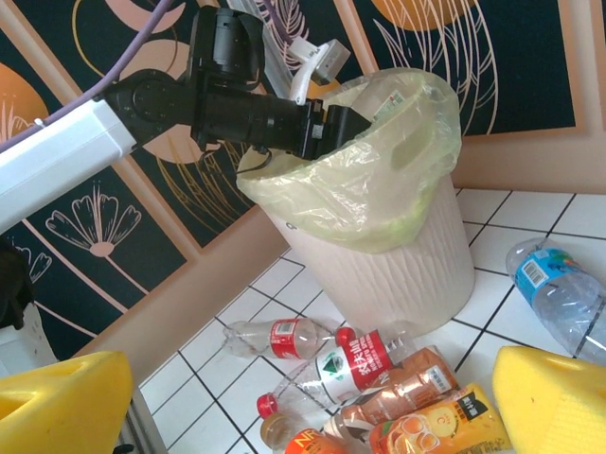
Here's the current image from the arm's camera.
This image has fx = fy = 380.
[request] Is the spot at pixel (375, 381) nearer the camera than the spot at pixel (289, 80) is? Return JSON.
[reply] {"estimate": true}
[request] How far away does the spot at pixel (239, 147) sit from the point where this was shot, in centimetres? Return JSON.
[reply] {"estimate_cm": 88.5}
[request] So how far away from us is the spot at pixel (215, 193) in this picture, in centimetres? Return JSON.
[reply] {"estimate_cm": 86.5}
